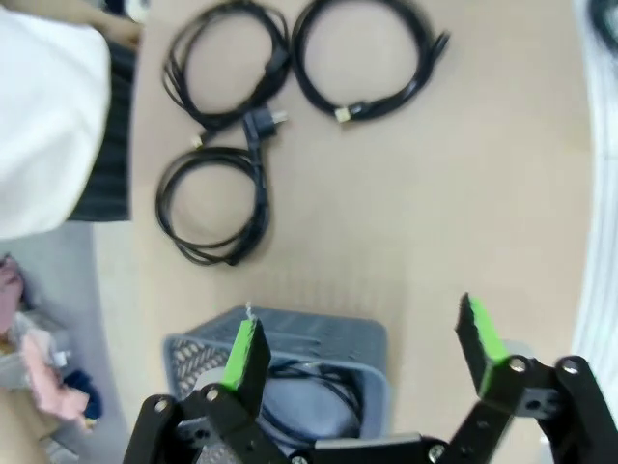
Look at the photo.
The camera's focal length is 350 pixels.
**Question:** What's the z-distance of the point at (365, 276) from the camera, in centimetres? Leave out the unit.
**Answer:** 38.7

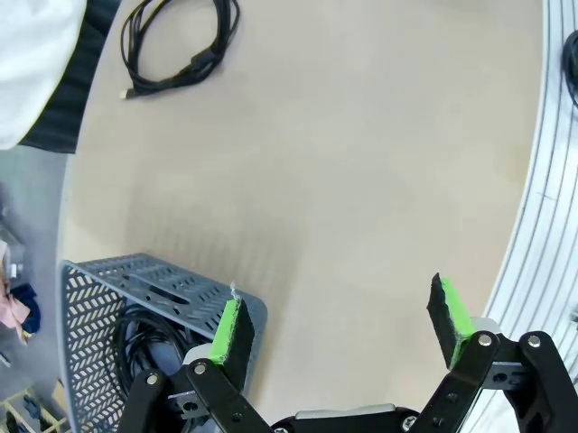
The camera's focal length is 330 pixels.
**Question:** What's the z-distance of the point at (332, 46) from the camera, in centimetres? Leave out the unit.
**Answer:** 32.7

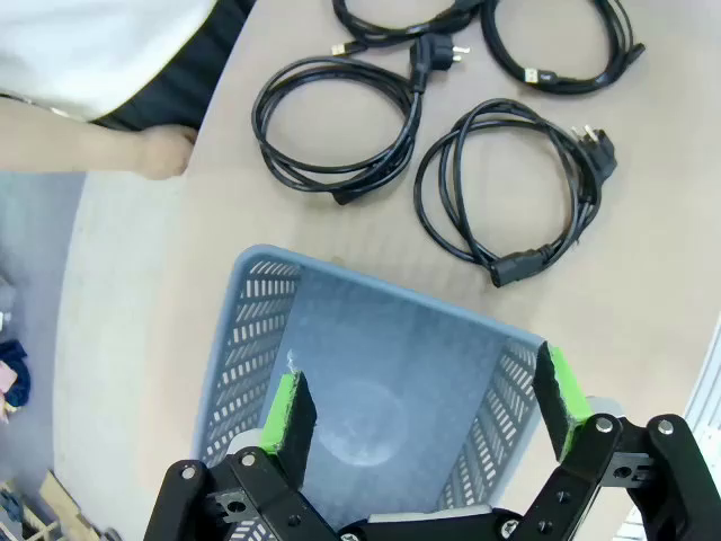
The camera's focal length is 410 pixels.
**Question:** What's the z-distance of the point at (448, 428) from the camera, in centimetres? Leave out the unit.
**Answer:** 37.2

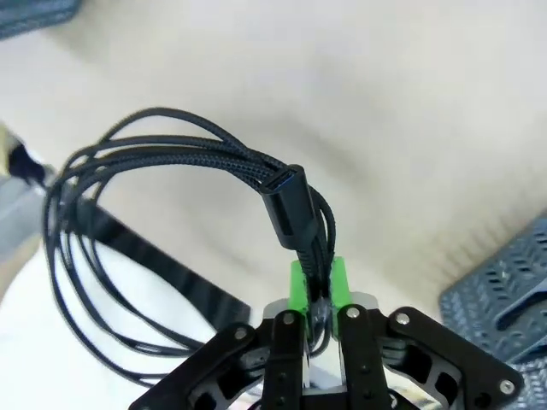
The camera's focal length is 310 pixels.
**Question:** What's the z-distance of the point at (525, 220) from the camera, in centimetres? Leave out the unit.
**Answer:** 25.0

